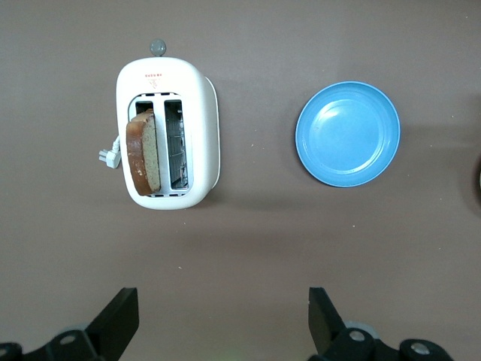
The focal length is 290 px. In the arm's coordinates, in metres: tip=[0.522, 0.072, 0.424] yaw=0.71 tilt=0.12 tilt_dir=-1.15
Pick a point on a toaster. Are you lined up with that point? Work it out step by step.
Toaster: pixel (167, 140)
Where the gripper would land: (245, 170)
Gap right in the picture ~ -0.109 m
Gap up in the picture ~ 0.071 m
Picture right, in the arm's axes = (cos(yaw), sin(yaw)) = (cos(0.71), sin(0.71)) = (0.758, 0.652)
Picture up, in the arm's axes = (-sin(yaw), cos(yaw)) = (-0.652, 0.758)
Move = gap right * picture right + gap up * picture up = -0.109 * (0.758, 0.652) + 0.071 * (-0.652, 0.758) = (-0.129, -0.017) m
New position = tip + move = (0.522, 0.072) + (-0.129, -0.017) = (0.393, 0.055) m
Length of the move = sqrt((-0.129)**2 + (-0.017)**2) = 0.130 m
Lined up (within 0.02 m)? 0.130 >= 0.02, so no
